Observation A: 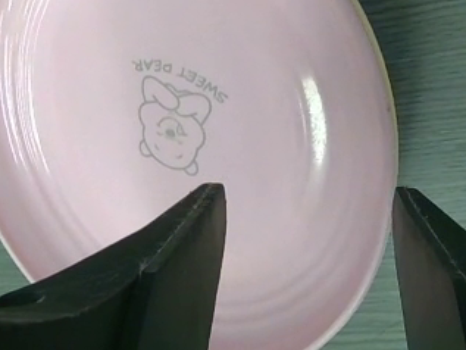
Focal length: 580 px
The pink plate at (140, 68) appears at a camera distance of 24.4 centimetres.
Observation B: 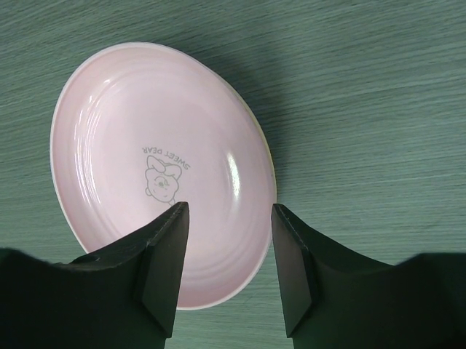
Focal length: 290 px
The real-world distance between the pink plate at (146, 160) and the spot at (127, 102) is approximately 4.8 centimetres.
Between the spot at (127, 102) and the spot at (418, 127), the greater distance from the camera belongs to the spot at (127, 102).
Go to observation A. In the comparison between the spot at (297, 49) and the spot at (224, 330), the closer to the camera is the spot at (297, 49).
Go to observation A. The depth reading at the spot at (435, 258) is 9.2 centimetres.
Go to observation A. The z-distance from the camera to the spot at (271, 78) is 21.7 centimetres.
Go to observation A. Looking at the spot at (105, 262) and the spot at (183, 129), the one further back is the spot at (183, 129).
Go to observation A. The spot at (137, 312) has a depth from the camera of 8.2 centimetres.
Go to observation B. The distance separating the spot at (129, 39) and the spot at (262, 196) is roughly 16.5 centimetres.
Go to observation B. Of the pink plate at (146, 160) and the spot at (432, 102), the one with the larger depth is the pink plate at (146, 160).
